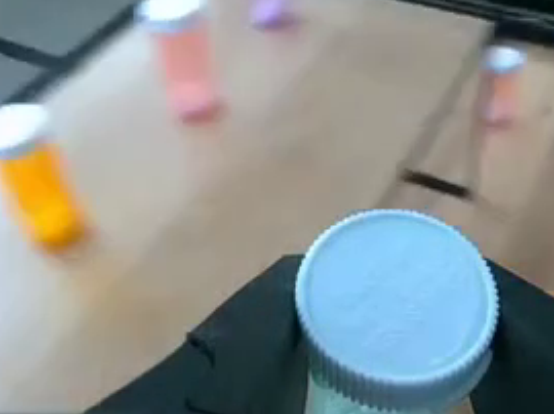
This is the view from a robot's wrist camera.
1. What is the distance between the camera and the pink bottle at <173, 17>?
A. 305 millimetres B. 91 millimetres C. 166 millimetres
A.
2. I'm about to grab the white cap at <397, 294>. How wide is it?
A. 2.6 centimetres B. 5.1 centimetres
A.
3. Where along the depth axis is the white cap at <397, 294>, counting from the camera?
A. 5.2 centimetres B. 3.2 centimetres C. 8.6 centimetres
C.
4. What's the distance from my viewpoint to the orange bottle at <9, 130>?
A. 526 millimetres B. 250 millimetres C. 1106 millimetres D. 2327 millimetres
B.
